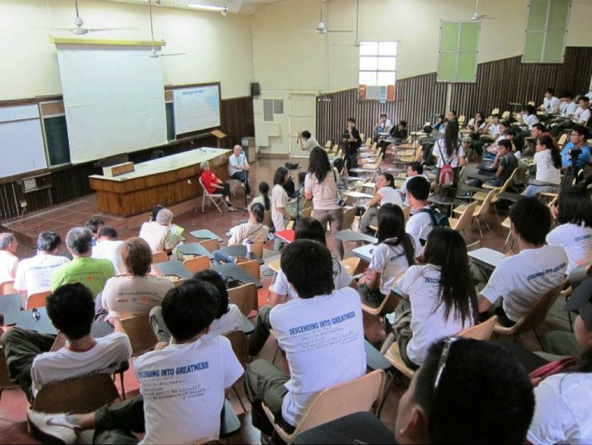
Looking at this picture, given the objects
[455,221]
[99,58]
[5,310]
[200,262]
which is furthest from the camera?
[99,58]

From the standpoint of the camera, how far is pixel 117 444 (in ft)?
6.02

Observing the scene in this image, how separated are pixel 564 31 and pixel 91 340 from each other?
609 inches

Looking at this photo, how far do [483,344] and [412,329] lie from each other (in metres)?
1.69

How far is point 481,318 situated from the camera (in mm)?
3398

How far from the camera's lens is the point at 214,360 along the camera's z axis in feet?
6.49

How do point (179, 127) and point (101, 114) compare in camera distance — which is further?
point (179, 127)

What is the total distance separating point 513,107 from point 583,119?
12.8ft

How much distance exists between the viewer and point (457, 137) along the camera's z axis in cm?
736

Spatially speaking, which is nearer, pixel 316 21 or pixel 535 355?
pixel 535 355

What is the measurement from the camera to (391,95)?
48.1 feet

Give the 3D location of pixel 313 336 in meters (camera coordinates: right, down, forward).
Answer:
(0.08, 0.51, 2.07)

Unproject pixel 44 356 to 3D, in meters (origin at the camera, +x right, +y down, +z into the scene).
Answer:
(-1.23, 0.65, 2.24)

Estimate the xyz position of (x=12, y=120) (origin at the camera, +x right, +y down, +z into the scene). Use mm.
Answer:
(-5005, -1795, 8117)

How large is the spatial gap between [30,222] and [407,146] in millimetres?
8606

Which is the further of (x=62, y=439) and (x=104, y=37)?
(x=104, y=37)

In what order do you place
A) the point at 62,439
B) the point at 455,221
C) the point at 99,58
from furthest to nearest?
the point at 99,58
the point at 455,221
the point at 62,439

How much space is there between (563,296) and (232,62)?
12390 mm

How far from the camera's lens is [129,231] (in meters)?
8.00

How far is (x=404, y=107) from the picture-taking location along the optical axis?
1473 cm

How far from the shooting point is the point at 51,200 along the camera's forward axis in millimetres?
9195

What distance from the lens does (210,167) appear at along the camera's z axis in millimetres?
10078

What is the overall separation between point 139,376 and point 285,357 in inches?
78.8
